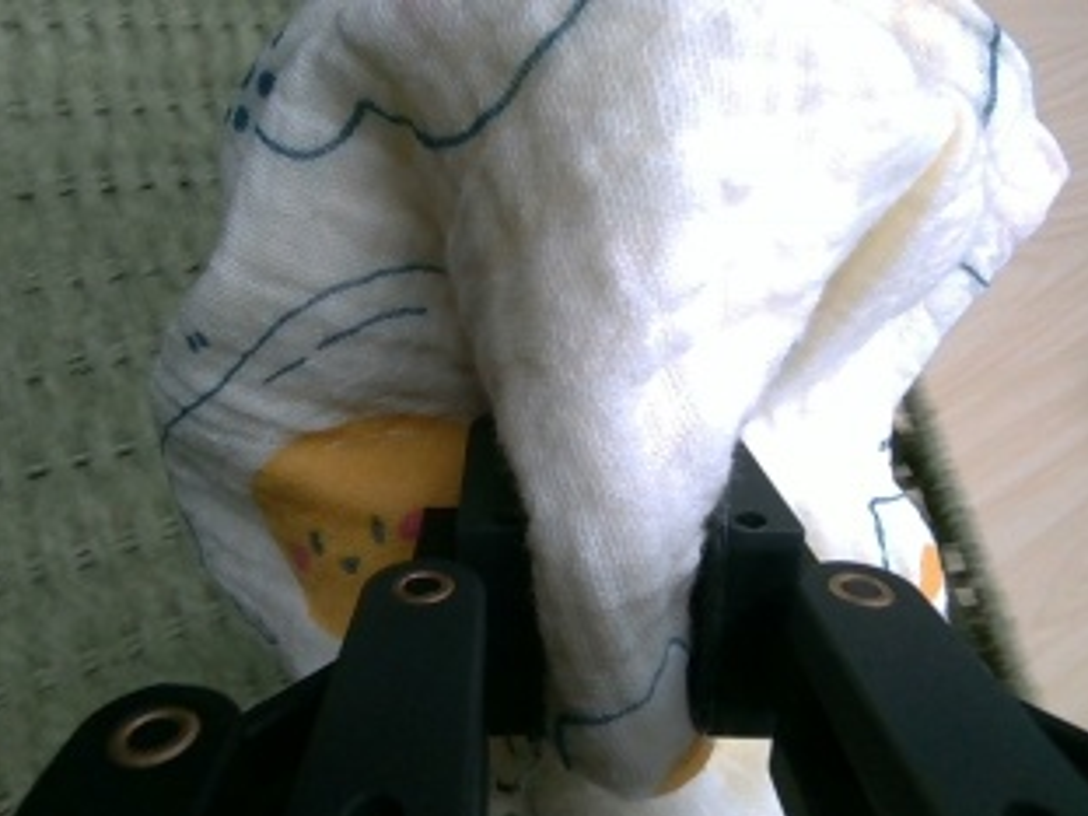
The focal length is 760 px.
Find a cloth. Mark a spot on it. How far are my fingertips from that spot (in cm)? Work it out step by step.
Where the fingertips would meet: pixel (593, 471), depth ≈ 11.4 cm
Cloth: pixel (634, 222), depth ≈ 7.3 cm
Ahead = object depth - fingertip depth = 7.3 - 11.4 = -4.1 cm
Right of the fingertips ≈ 0.1 cm
Down from the fingertips ≈ -2.6 cm
Distance = √(ahead² + right² + down²) = √((-4.1)² + 0.1² + (-2.6)²) = 4.9 cm
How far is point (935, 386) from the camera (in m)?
0.387
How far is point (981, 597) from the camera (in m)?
0.370
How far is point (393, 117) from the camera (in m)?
0.084
